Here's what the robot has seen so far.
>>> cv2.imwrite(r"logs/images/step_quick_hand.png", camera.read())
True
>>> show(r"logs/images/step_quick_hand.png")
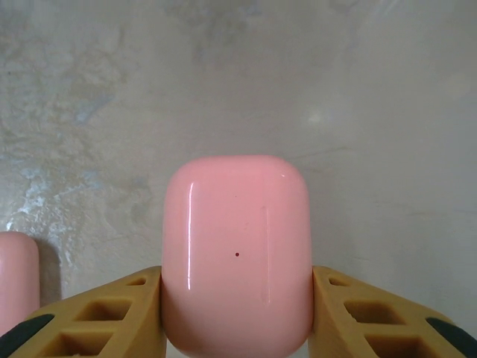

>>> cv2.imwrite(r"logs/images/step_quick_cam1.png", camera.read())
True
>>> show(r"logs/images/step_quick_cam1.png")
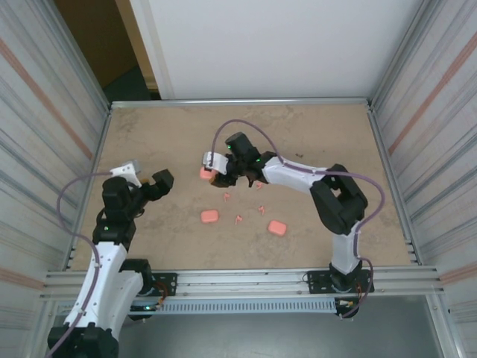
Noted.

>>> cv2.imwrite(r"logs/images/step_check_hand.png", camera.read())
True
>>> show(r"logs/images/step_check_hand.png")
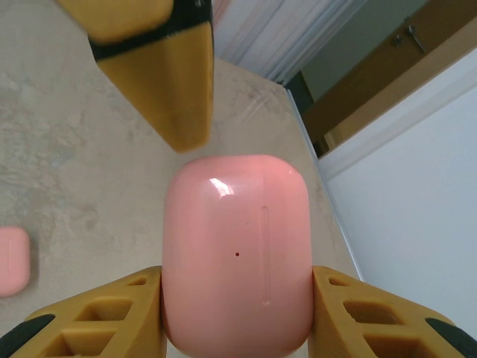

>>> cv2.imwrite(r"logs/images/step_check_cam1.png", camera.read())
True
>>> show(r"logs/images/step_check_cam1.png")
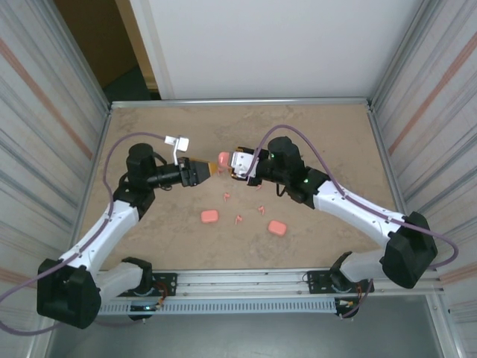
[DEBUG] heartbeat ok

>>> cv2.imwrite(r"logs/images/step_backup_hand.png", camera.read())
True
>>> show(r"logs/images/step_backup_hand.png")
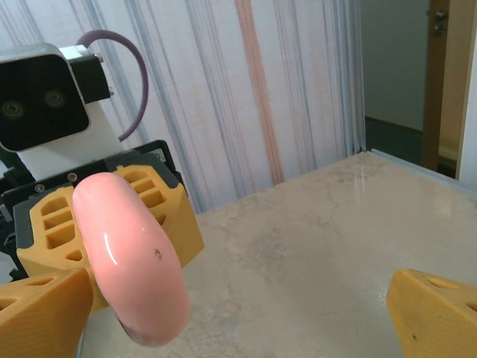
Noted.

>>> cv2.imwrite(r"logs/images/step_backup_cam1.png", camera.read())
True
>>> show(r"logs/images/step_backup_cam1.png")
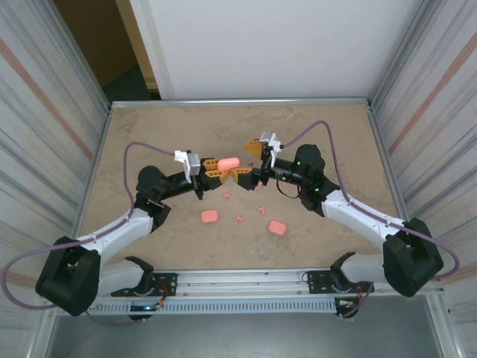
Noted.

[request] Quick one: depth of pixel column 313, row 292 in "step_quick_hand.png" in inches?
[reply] 3
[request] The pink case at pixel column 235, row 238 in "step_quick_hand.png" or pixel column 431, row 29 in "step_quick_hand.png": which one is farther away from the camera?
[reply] pixel column 431, row 29 in "step_quick_hand.png"
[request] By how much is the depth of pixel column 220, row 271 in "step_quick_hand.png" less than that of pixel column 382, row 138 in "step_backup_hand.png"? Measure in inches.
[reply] 105
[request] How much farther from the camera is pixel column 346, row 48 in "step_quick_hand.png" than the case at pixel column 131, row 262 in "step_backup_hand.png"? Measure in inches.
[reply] 8
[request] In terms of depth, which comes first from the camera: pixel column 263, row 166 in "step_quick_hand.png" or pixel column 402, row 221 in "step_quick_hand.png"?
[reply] pixel column 263, row 166 in "step_quick_hand.png"
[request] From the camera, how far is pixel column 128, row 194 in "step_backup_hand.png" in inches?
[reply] 4
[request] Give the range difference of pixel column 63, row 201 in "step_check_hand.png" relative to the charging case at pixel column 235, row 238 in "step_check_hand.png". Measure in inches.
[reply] 9
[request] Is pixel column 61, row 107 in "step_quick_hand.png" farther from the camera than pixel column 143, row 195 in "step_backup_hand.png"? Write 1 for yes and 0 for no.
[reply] 1
